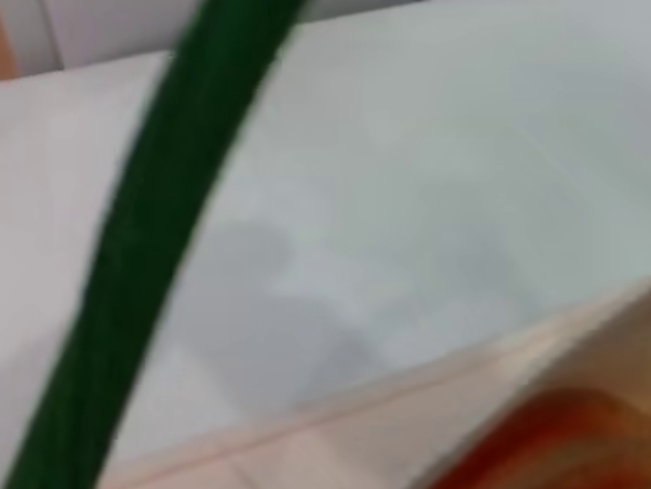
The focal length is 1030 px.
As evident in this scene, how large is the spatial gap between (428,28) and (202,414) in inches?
12.96

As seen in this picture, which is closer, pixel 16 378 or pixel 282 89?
pixel 16 378

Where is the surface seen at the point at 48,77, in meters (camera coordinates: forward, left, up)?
(0.609, 0.159, 0.096)

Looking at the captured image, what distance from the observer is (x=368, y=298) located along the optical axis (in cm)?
42.7

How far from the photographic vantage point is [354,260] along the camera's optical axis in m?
0.45

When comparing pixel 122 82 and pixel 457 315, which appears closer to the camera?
pixel 457 315

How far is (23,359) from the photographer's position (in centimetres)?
41.5

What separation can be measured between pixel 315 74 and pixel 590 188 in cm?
19.0

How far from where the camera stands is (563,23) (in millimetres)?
614

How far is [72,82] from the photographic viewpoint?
602 millimetres

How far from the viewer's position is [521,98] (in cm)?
54.6

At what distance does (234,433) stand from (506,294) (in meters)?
0.12

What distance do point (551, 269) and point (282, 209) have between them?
13.3 centimetres

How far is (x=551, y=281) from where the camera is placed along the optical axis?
418mm

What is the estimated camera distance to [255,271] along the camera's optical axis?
0.45 meters

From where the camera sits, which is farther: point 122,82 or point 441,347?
point 122,82

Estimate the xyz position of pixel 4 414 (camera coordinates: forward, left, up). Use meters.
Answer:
(0.390, 0.115, -0.061)

